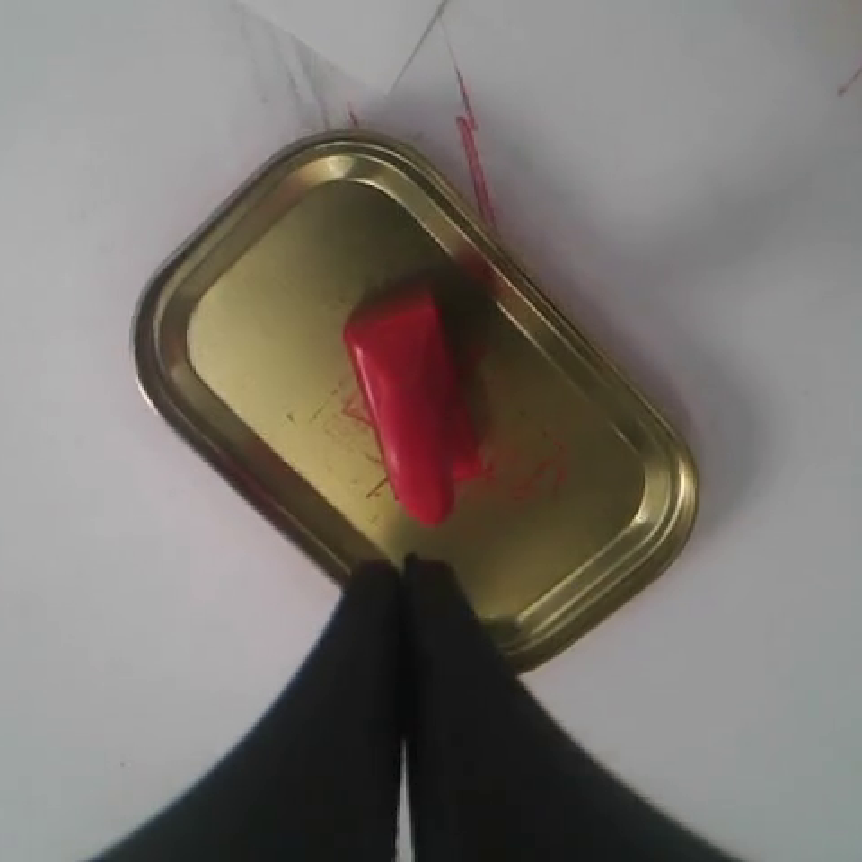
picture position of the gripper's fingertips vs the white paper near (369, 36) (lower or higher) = lower
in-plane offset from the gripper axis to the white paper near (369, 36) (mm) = left by 6; up by 76
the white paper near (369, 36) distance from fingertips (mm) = 132
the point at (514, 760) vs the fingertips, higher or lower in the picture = lower
